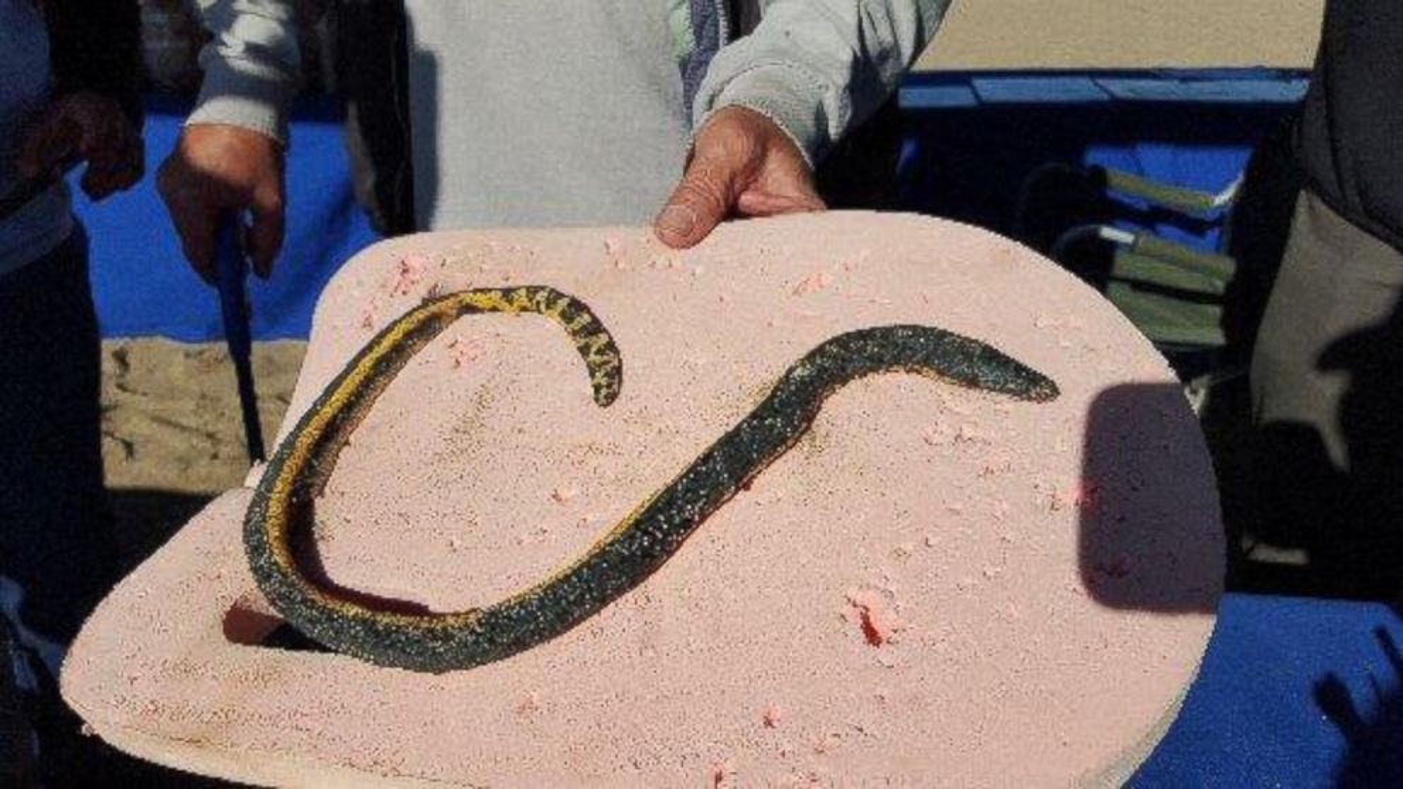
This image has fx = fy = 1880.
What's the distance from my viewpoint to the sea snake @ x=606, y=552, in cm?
98.0 centimetres.

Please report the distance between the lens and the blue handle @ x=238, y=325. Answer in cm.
123.6 centimetres.

